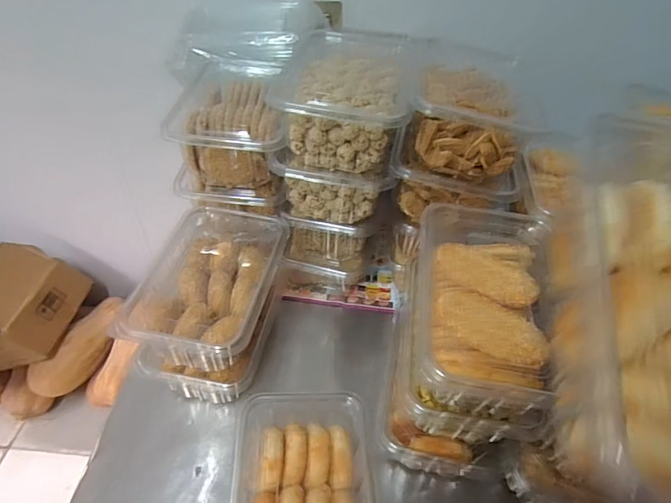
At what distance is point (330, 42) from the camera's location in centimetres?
58.3

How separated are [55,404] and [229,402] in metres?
1.075

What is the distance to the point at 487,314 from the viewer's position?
395mm

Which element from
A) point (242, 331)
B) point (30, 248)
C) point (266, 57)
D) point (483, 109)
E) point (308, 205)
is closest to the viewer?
point (242, 331)

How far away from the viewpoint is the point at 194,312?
1.594 feet

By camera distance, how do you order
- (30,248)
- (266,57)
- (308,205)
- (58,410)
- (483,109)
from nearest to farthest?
(483,109), (308,205), (266,57), (30,248), (58,410)

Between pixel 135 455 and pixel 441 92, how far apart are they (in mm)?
577

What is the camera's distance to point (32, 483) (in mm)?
1206

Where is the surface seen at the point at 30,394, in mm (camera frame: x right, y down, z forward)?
(-863, 405, 1230)

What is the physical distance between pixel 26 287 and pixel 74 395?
399 mm

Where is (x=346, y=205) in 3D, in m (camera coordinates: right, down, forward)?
(0.014, -0.058, 0.550)

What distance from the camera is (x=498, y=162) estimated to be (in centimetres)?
49.8

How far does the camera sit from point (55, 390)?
3.987 ft

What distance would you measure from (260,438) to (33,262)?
104.5cm

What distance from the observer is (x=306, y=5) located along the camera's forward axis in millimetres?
708

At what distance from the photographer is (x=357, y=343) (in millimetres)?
925

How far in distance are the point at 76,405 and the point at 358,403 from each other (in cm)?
121.5

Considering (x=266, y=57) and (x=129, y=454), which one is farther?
(x=266, y=57)

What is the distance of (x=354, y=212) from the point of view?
560mm

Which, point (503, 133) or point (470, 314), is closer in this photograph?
point (470, 314)

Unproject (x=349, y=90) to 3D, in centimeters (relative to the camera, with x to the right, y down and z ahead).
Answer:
(1.6, -19.4, 52.3)

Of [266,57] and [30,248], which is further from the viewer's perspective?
[30,248]

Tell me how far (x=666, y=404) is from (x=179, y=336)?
1.378ft
